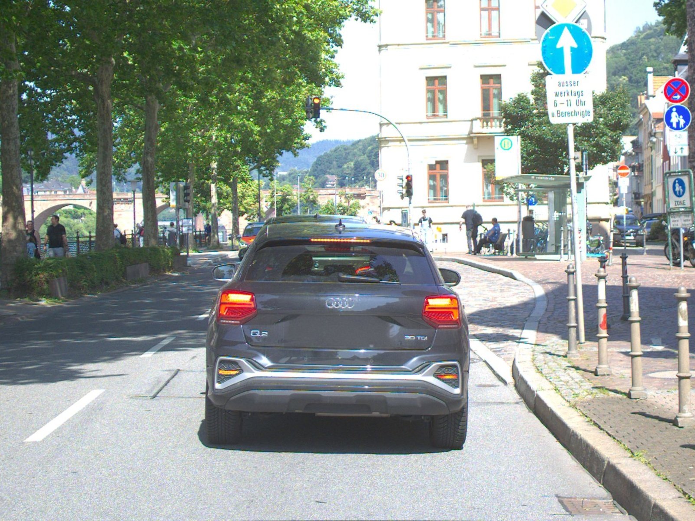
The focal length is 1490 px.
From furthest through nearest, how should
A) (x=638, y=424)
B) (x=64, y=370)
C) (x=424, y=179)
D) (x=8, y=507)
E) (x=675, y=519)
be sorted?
(x=424, y=179)
(x=64, y=370)
(x=638, y=424)
(x=8, y=507)
(x=675, y=519)

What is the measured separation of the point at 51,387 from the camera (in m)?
13.9

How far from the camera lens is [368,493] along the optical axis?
8.56 meters

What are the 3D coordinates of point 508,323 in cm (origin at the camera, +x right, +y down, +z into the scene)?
(223, 87, 2066)

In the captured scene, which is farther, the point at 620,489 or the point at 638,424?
the point at 638,424

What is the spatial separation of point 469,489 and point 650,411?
7.95 feet

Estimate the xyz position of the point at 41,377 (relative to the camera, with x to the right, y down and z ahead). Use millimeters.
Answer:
(-3053, 1164, 14842)

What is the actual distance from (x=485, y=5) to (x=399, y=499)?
66.4 meters

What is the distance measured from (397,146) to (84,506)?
6642 centimetres

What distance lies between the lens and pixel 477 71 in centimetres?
7313

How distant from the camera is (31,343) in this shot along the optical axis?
1989 centimetres

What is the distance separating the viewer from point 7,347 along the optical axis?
19166 mm

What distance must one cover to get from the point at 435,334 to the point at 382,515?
1877mm

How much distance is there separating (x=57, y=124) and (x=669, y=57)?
26515 mm

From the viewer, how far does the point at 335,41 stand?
48.4 metres

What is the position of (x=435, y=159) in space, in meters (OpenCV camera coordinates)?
(3.52, -4.03, 59.64)

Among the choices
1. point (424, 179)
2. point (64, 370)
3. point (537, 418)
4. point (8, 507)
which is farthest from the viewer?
point (424, 179)

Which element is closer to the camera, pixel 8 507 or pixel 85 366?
pixel 8 507

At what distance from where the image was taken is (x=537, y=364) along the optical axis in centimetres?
1415

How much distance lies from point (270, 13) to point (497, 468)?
103 ft

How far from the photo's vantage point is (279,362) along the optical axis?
9491mm

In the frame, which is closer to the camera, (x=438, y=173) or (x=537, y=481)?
(x=537, y=481)

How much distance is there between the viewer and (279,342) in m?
9.56
